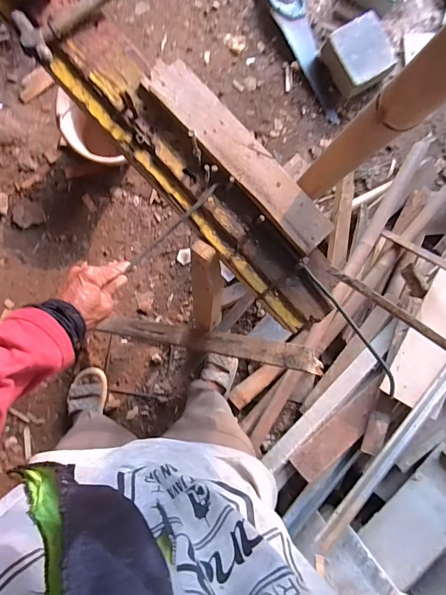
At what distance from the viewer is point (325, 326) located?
126.8 cm

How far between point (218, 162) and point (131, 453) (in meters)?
0.401

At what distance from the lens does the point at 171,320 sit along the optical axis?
4.513 ft

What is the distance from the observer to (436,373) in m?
1.133

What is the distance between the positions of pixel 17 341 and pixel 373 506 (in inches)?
51.26

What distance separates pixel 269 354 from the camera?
0.914 metres

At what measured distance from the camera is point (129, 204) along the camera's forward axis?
4.463ft

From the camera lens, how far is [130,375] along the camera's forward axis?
1.366 metres

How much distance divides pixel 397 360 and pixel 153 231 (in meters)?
0.940

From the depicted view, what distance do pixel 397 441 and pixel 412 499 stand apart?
243 millimetres

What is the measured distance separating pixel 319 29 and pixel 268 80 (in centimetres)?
29.1

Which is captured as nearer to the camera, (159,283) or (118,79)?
(118,79)

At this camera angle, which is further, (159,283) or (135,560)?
(159,283)

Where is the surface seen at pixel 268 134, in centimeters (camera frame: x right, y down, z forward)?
(17.5, -62.3, 143.9)

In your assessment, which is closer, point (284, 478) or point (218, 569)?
point (218, 569)

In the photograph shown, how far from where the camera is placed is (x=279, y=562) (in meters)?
0.280

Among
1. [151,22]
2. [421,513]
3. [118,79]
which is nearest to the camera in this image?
[118,79]

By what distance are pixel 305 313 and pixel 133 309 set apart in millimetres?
927

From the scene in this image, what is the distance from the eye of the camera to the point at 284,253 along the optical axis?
54.5 centimetres

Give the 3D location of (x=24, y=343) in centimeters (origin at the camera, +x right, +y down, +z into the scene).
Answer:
(-20.6, 4.7, 39.0)

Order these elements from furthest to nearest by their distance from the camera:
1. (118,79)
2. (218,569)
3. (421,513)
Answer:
(421,513) > (118,79) > (218,569)

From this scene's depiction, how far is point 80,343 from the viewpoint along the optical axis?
1330 millimetres

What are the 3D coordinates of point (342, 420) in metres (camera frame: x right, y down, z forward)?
(0.391, 0.401, 1.231)
